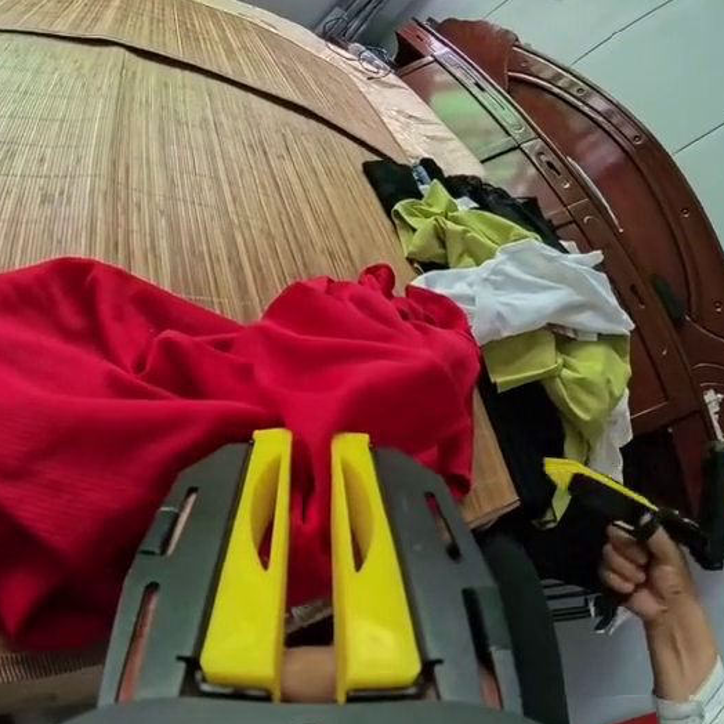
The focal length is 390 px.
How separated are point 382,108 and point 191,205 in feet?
3.793

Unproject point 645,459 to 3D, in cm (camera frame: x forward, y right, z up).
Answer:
(102.4, 90.0, -25.3)

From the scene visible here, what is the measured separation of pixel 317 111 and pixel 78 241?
72.6cm

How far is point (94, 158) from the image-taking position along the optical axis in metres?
0.348

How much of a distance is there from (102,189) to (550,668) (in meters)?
0.732

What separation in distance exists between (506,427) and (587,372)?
0.174 m

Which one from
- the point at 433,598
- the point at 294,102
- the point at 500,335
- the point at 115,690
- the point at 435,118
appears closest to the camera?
the point at 115,690

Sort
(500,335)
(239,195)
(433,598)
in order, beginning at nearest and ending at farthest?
1. (433,598)
2. (239,195)
3. (500,335)

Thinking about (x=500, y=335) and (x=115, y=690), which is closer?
(x=115, y=690)

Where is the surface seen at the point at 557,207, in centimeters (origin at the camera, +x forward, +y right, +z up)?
(124.5, 67.9, 55.2)

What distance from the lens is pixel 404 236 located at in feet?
2.377

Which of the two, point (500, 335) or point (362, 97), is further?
point (362, 97)

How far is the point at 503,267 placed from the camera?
0.652m

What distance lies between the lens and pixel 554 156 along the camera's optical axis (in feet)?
4.254

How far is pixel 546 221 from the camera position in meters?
1.162

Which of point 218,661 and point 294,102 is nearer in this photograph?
point 218,661

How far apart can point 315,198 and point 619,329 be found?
0.579m

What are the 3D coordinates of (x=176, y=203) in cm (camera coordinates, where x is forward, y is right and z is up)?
(39.7, -20.1, 18.8)

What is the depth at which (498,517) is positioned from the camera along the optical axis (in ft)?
1.779

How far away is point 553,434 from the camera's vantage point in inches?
24.90

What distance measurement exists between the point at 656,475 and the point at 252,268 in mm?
1283

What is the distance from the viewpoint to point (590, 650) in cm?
122.1

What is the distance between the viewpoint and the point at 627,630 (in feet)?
3.732
